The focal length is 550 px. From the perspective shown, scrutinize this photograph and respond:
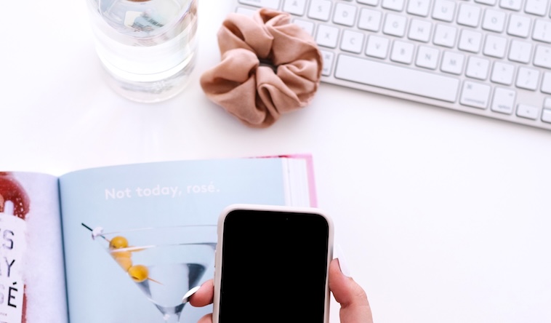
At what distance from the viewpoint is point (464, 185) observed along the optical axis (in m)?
0.57

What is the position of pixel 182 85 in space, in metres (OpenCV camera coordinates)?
(-0.10, -0.08, 0.56)

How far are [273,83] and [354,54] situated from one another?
3.8 inches

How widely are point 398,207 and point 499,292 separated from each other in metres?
0.13

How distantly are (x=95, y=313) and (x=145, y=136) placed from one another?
0.58 ft

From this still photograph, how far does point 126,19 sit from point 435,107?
1.06 feet

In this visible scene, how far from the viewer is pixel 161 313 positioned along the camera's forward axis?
514 millimetres

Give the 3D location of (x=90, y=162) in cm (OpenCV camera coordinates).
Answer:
(-18, 0, 55)

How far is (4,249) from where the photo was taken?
1.62 ft

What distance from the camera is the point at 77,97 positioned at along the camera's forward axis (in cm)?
56

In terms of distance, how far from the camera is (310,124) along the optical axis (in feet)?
1.88

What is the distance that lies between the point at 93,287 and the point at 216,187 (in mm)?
147

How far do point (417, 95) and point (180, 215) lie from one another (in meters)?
0.27

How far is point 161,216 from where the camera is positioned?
1.73 feet

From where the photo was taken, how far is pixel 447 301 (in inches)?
21.9

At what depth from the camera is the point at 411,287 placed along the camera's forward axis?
555 millimetres

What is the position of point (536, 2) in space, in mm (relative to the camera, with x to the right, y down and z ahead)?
(276, -168, 579)

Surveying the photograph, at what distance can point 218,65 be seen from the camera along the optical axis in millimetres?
530
